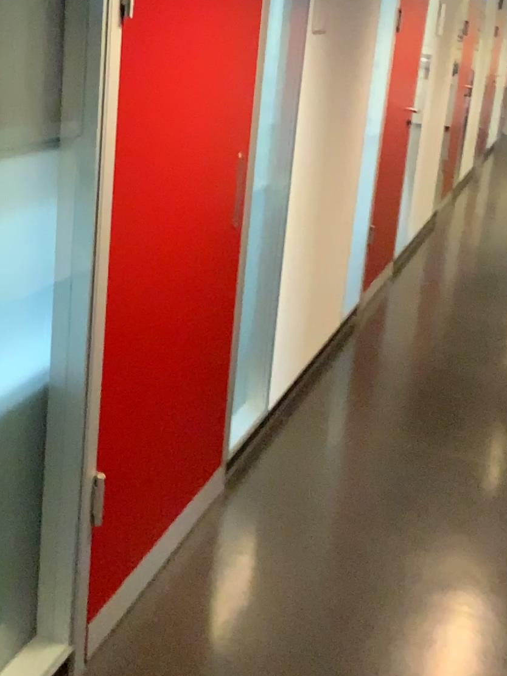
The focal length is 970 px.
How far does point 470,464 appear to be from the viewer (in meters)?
3.63

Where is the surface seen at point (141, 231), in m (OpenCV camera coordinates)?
(-0.26, -0.25, 2.24)

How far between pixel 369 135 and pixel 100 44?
2973 mm

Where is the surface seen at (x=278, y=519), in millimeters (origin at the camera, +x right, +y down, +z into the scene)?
(77, 566, 3119)

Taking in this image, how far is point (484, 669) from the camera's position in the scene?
251 centimetres

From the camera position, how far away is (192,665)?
2.41 meters

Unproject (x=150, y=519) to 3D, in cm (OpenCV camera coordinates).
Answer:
(-28, 48, 265)

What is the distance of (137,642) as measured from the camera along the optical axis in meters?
2.47

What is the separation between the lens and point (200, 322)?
2774mm

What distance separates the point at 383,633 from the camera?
103 inches

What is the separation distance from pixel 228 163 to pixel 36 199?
0.93 metres

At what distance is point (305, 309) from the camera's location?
4.04m

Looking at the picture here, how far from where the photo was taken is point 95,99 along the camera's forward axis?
1889 mm

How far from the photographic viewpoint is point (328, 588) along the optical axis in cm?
278
